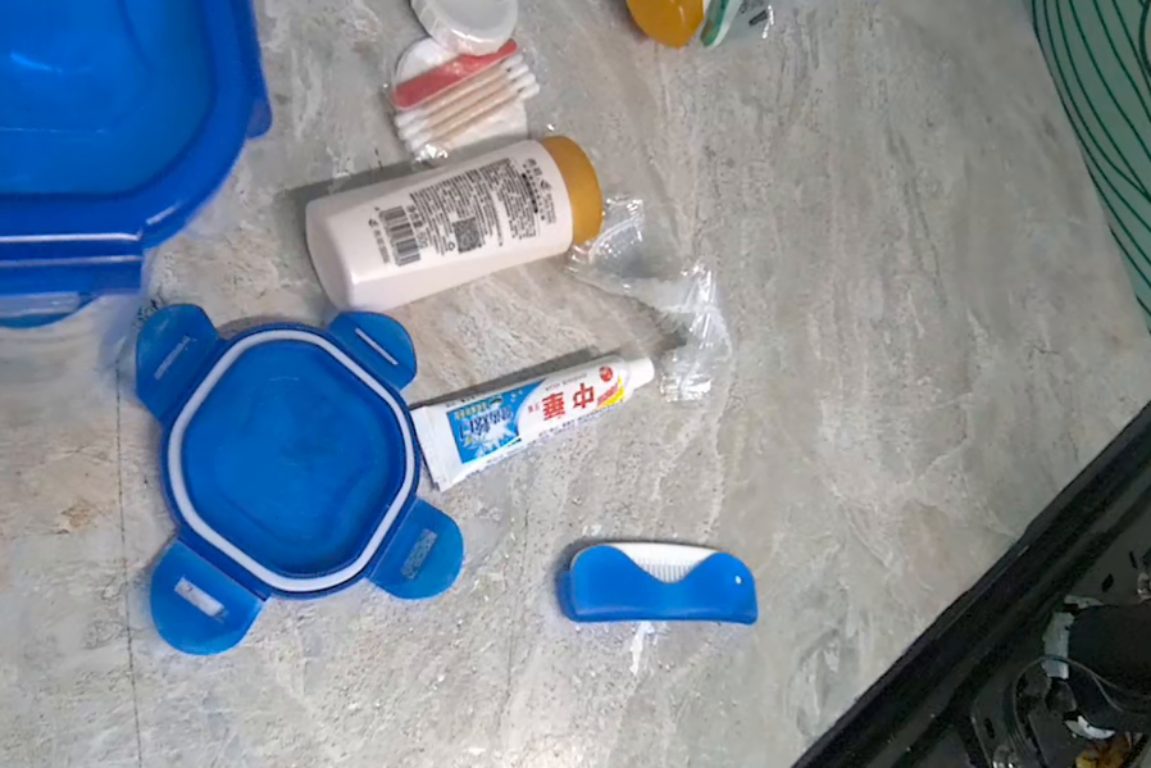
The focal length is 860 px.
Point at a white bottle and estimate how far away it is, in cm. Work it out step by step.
Position in the image: (414, 235)
Opposite edges: (315, 265), (599, 184)
Size in the image = sqrt((599 - 315)^2 + (265 - 184)^2) = 295 px
True size ≈ 11.7 cm
Distance from the camera = focal length * true size / size in the image = 860 * 11.7 / 295 = 34.1 cm
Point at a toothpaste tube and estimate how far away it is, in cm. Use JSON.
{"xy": [483, 427], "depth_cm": 32.4}
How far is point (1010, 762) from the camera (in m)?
0.432
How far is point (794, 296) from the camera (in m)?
0.423
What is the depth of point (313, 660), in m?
0.284
